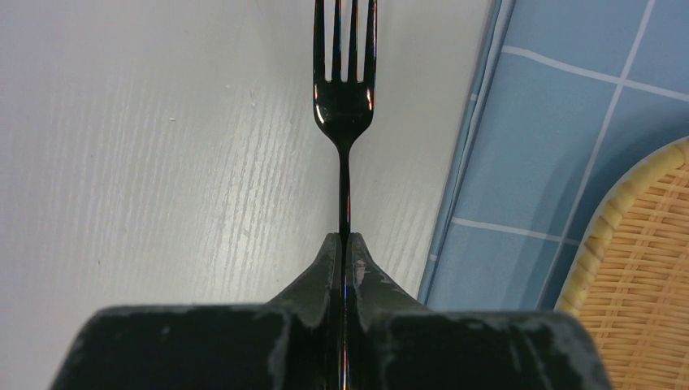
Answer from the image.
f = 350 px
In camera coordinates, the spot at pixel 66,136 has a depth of 16.3 centimeters.
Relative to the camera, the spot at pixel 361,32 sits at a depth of 14.8 centimeters.
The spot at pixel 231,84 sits 16.0 centimeters from the camera.
